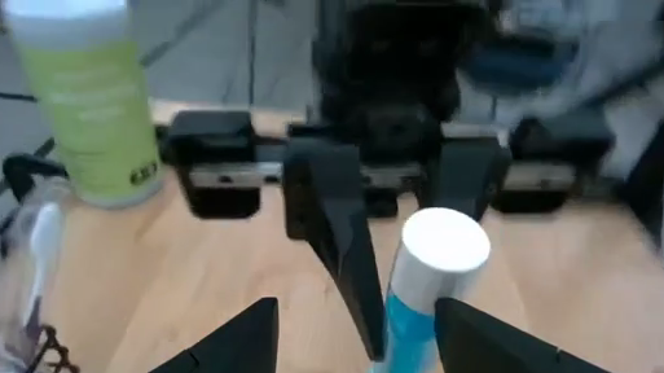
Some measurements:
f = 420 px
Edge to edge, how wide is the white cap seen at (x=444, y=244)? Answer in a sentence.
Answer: That'd be about 1.9 cm.
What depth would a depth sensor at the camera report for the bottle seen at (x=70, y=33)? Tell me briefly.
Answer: Depth: 35.8 cm.
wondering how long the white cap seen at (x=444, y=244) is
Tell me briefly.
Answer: 2.8 cm, roughly.
